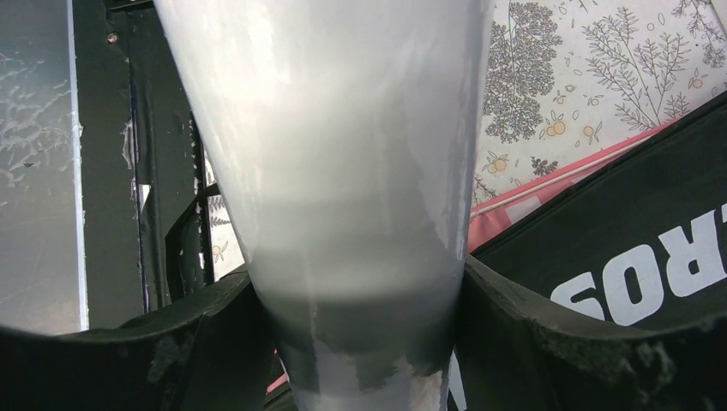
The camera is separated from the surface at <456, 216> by 0.086 meters.
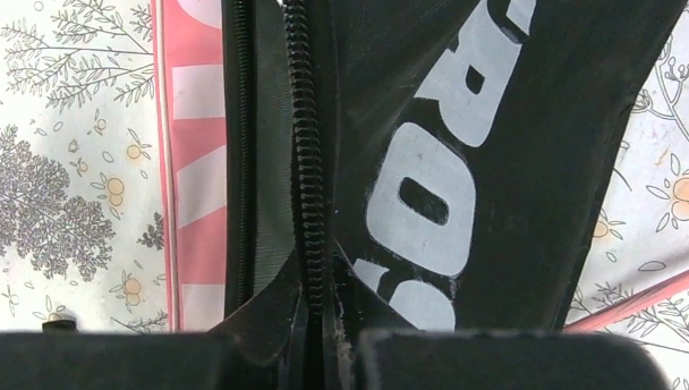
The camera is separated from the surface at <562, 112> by 0.231 meters.
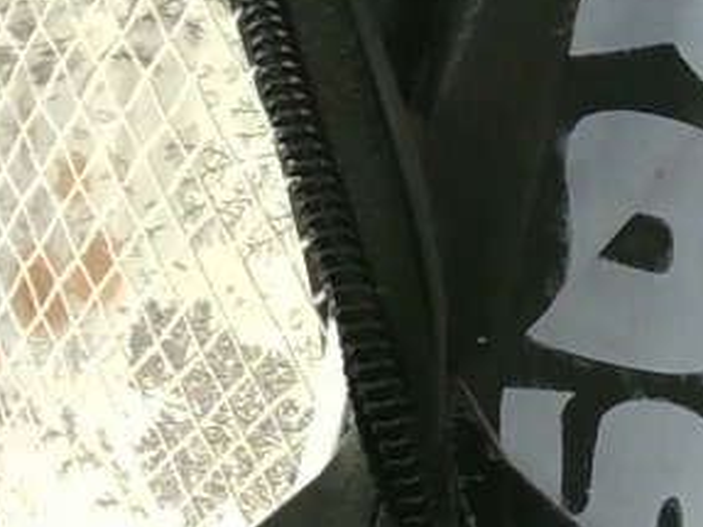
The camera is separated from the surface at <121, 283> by 0.427 meters.
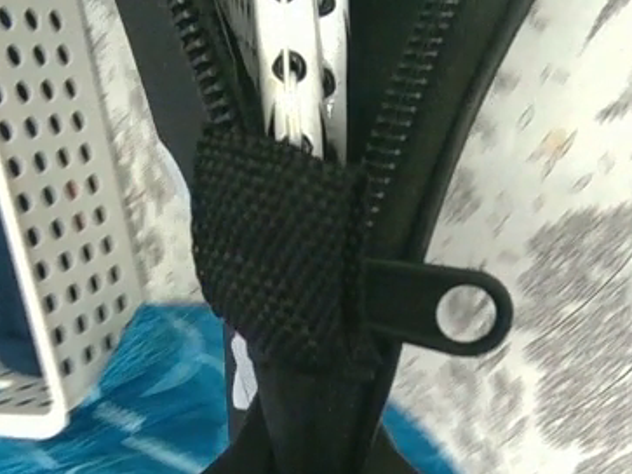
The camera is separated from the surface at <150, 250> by 0.382 meters.
